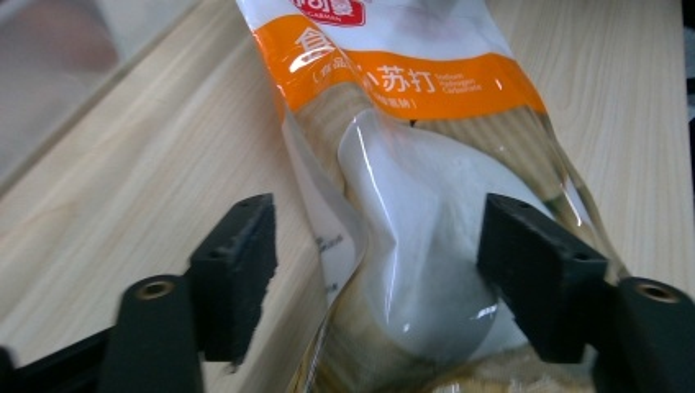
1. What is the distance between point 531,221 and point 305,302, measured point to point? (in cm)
~7.7 centimeters.
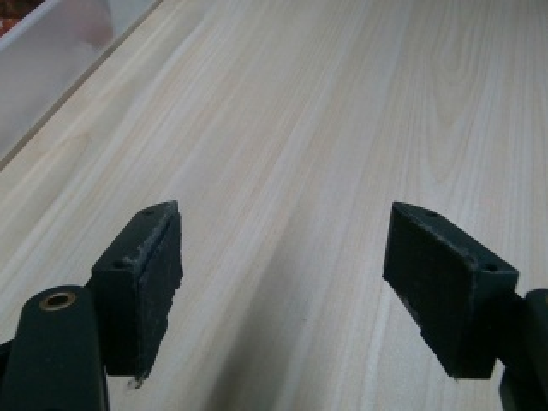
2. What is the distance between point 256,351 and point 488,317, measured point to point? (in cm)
~8.6 centimeters.
